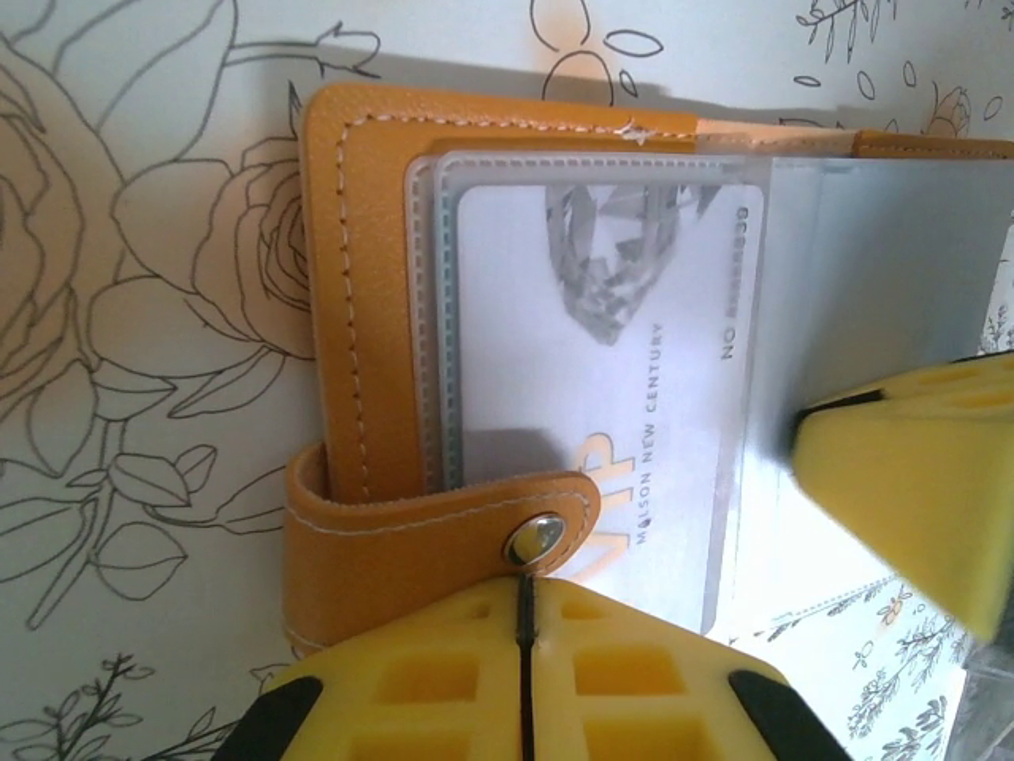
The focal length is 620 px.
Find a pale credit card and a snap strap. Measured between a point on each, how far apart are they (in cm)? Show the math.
Pale credit card: pixel (618, 365), depth ≈ 9.3 cm
Snap strap: pixel (428, 531), depth ≈ 7.6 cm
Offset across the image ≈ 3.4 cm
Depth offset = 9.3 − 7.6 = 1.7 cm
Straight-line distance = √(offset across the image² + depth offset²) = √(3.4² + 1.7²) = 3.8 cm
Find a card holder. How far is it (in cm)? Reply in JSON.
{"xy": [368, 286], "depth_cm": 7.2}
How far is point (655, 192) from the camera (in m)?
0.088
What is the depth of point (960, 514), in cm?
9.1
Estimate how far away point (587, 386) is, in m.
0.091
